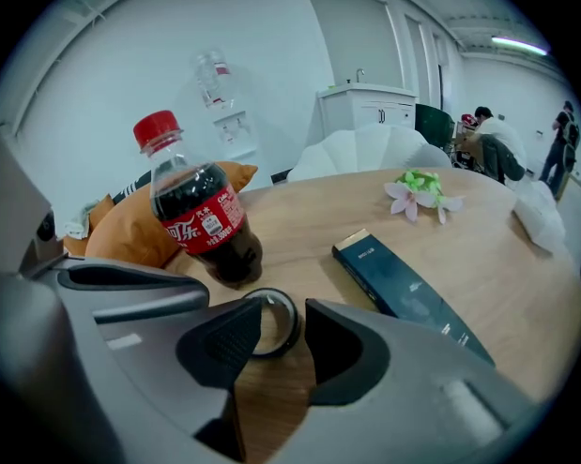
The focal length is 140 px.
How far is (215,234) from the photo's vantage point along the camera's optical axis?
0.086 metres

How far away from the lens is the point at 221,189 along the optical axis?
0.083 meters

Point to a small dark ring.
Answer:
(269, 323)

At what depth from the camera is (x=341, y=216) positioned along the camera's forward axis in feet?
0.621

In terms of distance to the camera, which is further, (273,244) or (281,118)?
(281,118)

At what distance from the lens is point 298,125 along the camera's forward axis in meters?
1.189

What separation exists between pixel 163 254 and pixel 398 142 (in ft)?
3.616

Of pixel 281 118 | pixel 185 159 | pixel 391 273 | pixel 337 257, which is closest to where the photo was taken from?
pixel 185 159

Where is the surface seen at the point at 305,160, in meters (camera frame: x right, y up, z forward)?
(0.097, 0.445, 0.831)

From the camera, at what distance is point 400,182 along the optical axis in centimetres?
16.3

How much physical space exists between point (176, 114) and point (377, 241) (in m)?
1.590

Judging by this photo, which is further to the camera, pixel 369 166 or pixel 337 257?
pixel 369 166

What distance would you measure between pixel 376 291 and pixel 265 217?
182mm

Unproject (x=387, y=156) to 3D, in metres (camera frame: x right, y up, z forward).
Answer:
(0.586, 0.452, 0.710)

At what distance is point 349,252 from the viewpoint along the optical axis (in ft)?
0.399

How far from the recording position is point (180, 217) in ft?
0.229

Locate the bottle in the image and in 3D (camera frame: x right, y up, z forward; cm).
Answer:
[200,217], at (-5.4, 0.8, 7.6)

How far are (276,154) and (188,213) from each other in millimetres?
1449

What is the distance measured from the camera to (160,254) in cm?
15.6
